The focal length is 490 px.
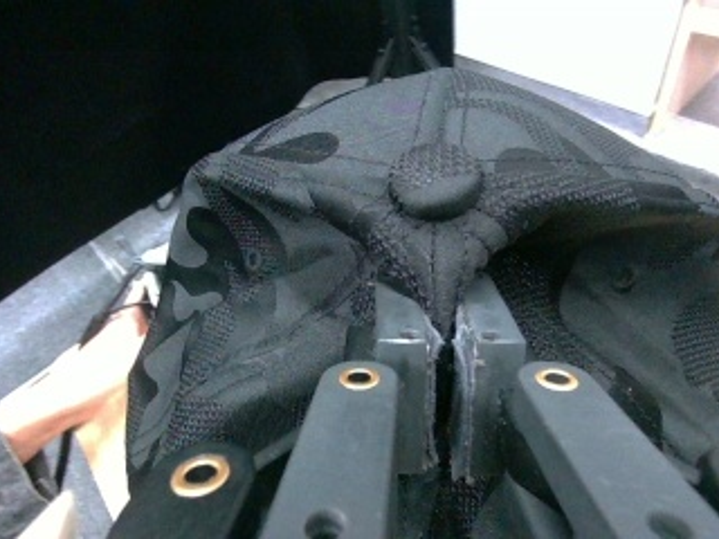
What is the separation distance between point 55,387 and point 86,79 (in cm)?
117.7

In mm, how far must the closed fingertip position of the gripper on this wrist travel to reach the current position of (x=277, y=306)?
34

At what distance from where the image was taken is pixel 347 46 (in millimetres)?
1843

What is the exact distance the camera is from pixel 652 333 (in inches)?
4.28

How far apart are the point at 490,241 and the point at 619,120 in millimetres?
1695

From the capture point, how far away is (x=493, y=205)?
0.306 feet

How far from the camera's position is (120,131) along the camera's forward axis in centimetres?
145.6

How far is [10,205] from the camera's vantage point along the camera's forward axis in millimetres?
1370

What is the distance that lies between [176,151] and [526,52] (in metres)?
1.22

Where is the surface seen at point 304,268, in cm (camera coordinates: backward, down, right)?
(-11.4, 0.0, -1.3)

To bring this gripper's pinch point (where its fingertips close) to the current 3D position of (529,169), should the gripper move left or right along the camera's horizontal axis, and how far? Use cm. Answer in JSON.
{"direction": "right", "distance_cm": 2.0}

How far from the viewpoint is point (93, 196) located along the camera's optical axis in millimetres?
1510

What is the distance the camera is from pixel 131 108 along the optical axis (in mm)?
1446

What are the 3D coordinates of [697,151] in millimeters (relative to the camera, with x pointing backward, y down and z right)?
(-1387, -350, 1004)

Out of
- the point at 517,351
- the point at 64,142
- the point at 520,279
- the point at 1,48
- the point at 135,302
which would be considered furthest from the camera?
the point at 64,142

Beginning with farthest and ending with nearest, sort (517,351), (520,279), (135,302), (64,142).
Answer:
(64,142)
(135,302)
(520,279)
(517,351)

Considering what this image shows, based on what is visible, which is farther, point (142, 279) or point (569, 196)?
point (142, 279)

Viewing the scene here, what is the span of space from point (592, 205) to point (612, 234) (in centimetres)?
1.2

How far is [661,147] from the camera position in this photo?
56.13 inches

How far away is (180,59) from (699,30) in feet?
4.61

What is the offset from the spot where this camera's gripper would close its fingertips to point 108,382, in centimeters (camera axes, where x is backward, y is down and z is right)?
(-34.0, 9.6, -24.1)

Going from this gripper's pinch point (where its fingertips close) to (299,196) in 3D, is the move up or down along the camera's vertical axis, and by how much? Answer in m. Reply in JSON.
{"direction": "up", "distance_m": 0.022}

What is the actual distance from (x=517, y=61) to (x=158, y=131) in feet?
4.04

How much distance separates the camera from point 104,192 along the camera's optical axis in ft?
4.99

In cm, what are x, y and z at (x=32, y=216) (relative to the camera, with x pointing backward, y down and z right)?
(-142.4, -14.9, -92.2)

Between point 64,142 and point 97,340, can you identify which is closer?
point 97,340

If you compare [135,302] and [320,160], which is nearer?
[320,160]
